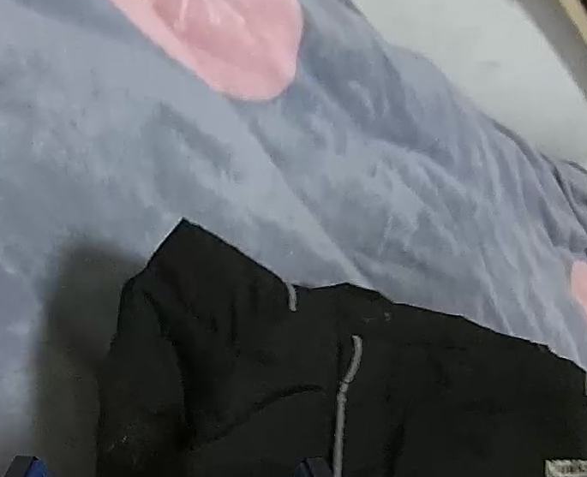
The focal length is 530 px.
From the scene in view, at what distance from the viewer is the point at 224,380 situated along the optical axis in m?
0.185

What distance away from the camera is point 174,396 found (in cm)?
17.7

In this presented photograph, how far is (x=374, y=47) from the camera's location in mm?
511

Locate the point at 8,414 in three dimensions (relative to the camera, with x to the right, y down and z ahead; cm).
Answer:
(-10.8, 6.6, 17.4)

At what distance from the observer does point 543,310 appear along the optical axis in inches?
24.01

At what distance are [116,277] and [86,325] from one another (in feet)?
0.100

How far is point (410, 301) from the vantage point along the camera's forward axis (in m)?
0.435

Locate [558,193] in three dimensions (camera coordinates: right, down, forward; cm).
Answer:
(41.6, -8.5, 75.6)

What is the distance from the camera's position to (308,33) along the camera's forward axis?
0.454 meters

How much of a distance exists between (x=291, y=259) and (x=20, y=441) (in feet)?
0.683

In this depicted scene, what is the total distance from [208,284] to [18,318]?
8.1 centimetres

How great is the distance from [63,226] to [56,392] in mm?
79

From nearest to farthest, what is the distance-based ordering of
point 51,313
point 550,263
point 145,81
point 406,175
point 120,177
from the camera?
point 51,313 < point 120,177 < point 145,81 < point 406,175 < point 550,263

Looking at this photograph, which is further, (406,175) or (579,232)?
(579,232)

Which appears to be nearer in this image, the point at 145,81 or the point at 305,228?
the point at 145,81

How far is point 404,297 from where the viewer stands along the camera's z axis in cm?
42.9

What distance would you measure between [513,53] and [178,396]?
0.706 metres

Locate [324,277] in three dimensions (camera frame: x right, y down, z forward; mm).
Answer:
(21, 26, 362)

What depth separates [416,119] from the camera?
1.773 ft

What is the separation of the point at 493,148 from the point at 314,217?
0.384 m

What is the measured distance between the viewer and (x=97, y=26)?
11.95 inches

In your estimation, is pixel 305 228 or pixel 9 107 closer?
pixel 9 107

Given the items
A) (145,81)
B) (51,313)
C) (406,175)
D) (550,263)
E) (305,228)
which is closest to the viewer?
(51,313)
